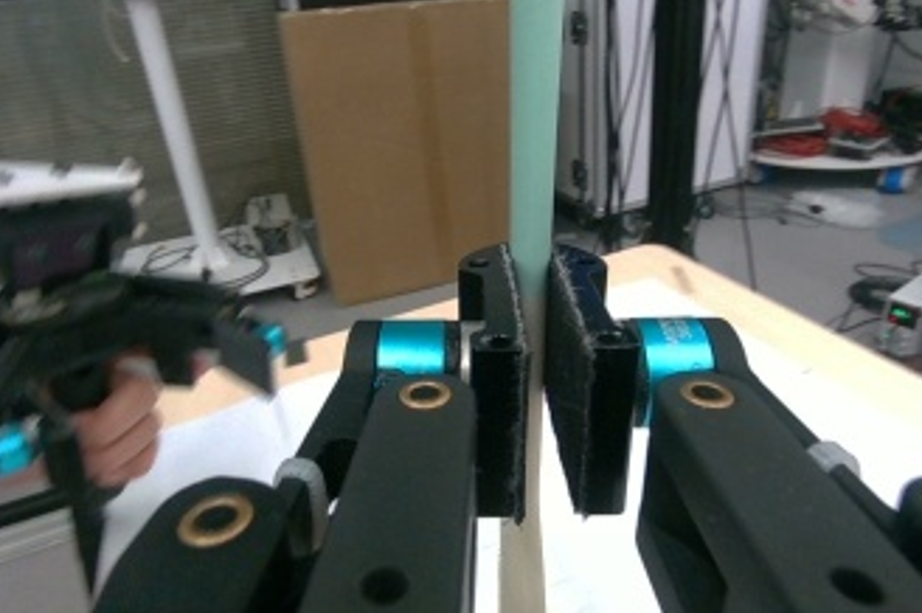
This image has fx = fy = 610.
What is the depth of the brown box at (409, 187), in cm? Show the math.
Real size: about 88.6 cm
Edge pixels: (393, 3), (419, 289)
Size in pixels = sqrt((419 - 393)^2 + (289 - 3)^2) = 287 px
Depth = focal length * real size / size in pixels = 610 * 88.6 / 287 = 188.3 cm
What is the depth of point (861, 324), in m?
1.721
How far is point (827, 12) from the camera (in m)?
2.520
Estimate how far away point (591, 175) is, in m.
2.234
